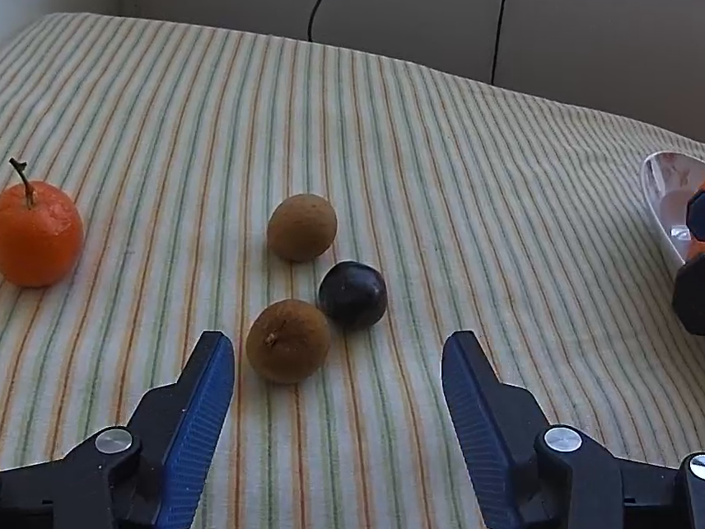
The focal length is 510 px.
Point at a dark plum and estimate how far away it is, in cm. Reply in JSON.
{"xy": [352, 292], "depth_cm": 17.1}
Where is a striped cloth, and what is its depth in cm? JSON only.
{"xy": [431, 175], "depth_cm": 25.0}
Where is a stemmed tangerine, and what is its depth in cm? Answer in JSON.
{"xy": [32, 231], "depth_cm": 14.4}
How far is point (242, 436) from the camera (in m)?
0.138
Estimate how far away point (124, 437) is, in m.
0.075
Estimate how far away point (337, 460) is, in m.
0.138
